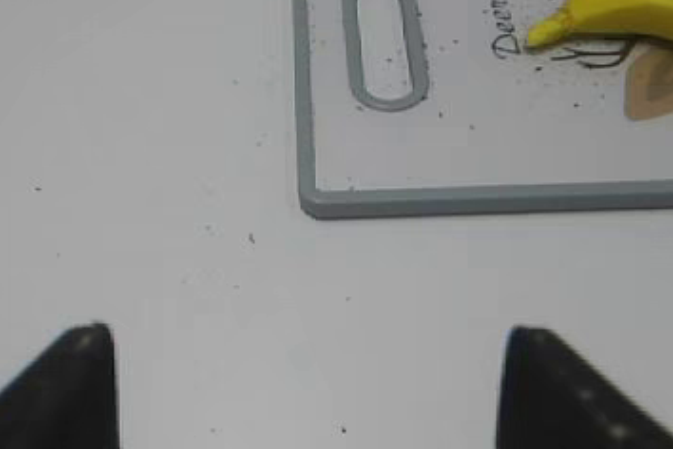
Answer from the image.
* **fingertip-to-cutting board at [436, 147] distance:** 33 centimetres
